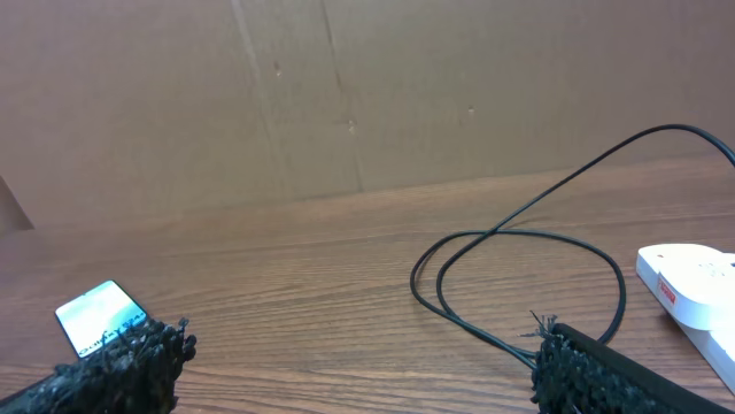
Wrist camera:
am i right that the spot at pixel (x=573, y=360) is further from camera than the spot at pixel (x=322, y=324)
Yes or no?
No
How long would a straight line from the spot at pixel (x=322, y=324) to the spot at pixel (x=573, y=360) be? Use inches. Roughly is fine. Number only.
13
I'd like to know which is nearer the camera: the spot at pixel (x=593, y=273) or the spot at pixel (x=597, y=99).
spot at pixel (x=593, y=273)
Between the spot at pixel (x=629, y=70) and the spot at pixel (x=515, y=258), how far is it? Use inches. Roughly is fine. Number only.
13
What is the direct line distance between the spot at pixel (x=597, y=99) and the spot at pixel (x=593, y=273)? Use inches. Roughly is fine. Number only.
12
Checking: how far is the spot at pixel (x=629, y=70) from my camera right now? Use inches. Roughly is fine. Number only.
20
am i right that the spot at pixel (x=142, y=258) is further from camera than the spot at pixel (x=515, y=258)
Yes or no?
Yes
